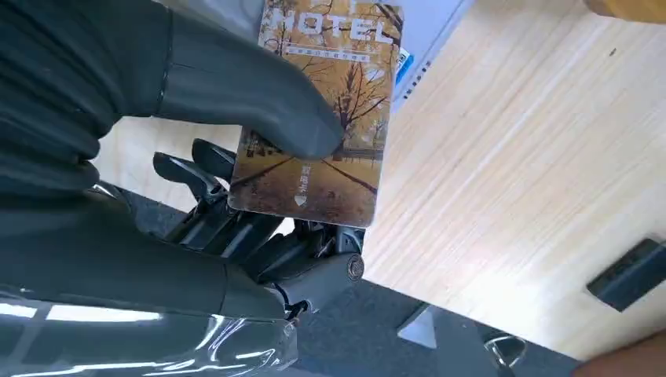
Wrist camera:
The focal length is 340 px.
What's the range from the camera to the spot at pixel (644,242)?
Close to 0.275m.
